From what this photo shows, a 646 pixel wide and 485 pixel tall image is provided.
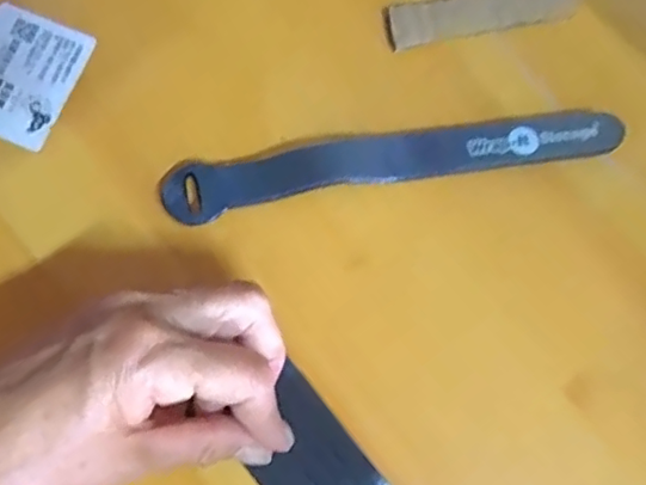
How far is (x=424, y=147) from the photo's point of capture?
11.76 inches

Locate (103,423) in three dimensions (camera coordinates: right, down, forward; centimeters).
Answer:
(-7.0, 5.8, 21.1)

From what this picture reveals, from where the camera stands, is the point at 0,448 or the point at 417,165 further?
the point at 417,165

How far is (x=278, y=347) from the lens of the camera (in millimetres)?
260

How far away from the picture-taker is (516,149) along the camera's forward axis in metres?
0.30

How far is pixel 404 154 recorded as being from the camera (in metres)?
0.30

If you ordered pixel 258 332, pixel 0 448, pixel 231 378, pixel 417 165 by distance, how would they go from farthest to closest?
pixel 417 165, pixel 258 332, pixel 231 378, pixel 0 448

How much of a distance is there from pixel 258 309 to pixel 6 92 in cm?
16.1

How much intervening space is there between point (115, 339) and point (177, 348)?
0.065 ft

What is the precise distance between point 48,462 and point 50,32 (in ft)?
0.65

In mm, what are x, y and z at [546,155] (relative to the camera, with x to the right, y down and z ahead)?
(98, -38, 301)

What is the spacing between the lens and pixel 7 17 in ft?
1.01

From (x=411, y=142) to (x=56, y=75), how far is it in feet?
0.54

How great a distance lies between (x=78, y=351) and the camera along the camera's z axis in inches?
8.33

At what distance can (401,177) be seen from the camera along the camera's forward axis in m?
0.30

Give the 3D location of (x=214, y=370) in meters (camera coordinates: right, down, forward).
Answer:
(-0.036, 0.043, 0.223)

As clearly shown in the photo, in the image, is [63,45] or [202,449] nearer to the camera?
[202,449]

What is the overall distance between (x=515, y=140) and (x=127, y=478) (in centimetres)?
21.0

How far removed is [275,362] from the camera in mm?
260

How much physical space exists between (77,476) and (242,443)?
0.06 metres

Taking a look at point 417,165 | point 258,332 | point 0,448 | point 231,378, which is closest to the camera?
point 0,448

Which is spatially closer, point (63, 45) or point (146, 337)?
point (146, 337)

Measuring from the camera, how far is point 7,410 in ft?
0.67
